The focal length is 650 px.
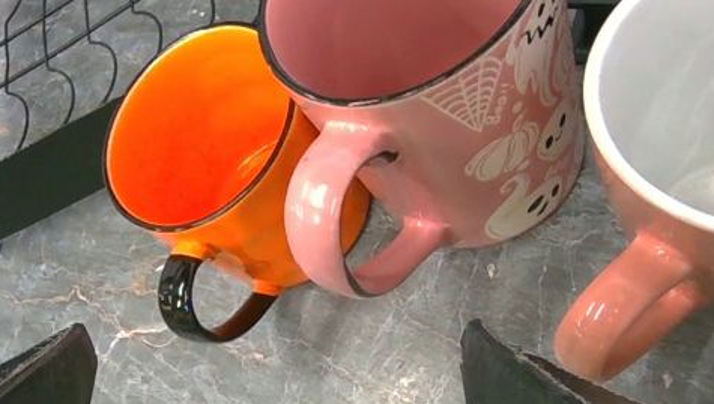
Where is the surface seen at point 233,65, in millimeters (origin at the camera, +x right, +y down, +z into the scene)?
(-52, -57, 274)

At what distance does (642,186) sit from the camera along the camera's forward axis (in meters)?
0.15

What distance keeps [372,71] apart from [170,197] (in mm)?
100

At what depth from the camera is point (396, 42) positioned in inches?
9.94

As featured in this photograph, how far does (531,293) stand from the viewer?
0.26 metres

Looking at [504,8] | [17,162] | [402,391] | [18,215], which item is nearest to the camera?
[504,8]

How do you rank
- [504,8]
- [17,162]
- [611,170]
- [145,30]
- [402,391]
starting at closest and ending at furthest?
[611,170]
[504,8]
[402,391]
[17,162]
[145,30]

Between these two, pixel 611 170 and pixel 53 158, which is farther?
pixel 53 158

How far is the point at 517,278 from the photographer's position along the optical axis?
263mm

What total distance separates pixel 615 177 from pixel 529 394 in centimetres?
7.3

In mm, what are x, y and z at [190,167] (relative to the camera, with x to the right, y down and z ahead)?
(-75, -15, 289)

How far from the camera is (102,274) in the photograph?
345 mm

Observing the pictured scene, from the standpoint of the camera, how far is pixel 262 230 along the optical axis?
0.783ft

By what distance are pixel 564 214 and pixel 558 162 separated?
3.7 centimetres

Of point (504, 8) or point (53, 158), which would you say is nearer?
point (504, 8)

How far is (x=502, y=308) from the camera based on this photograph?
260mm

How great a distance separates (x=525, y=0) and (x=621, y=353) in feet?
0.34

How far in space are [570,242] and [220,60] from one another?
158mm

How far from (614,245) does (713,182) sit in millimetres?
38

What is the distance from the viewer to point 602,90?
0.557ft

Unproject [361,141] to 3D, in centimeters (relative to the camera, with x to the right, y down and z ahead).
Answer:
(0.1, -1.6, 18.3)

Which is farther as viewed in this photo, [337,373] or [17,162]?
[17,162]

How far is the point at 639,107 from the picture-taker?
19.5cm
